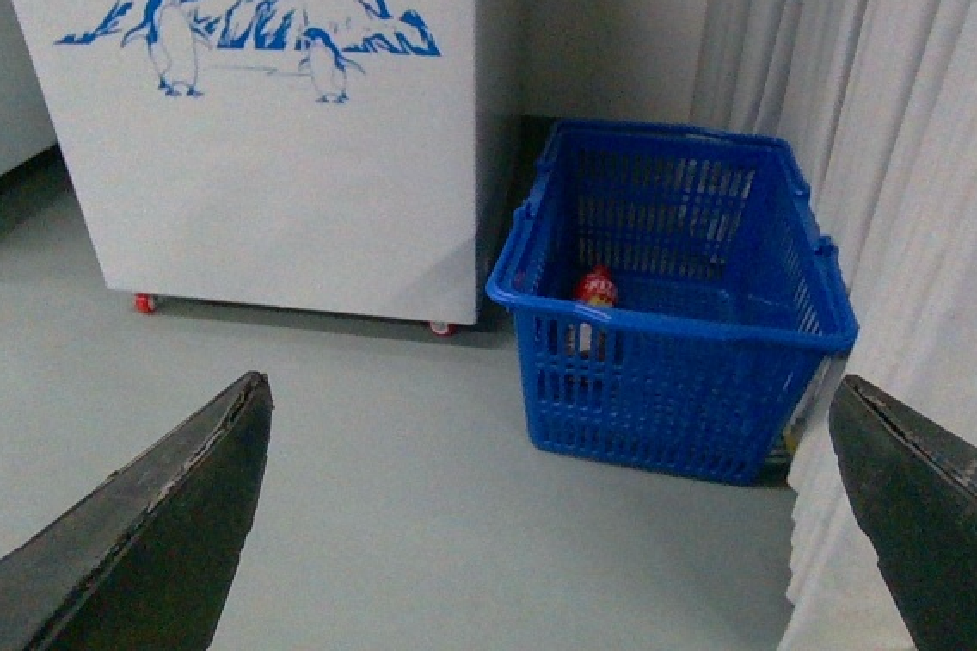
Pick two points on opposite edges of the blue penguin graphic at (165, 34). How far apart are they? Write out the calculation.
Physical span ≈ 8.6 cm
Endpoints: (135, 27), (212, 45)
Span in pixels = √((212 - 135)² + (45 - 27)²) = 79 px
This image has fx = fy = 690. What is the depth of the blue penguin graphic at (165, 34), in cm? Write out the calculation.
Distance = focal length × physical span / span in pixels = 690 × 8.6 / 79 = 75.1 cm
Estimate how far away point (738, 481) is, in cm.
75.0
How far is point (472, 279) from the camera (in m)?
0.879
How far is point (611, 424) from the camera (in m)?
0.744
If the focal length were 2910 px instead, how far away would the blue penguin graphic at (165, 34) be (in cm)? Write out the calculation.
Distance = focal length × physical span / span in pixels = 2910 × 8.6 / 79 = 316.8 cm
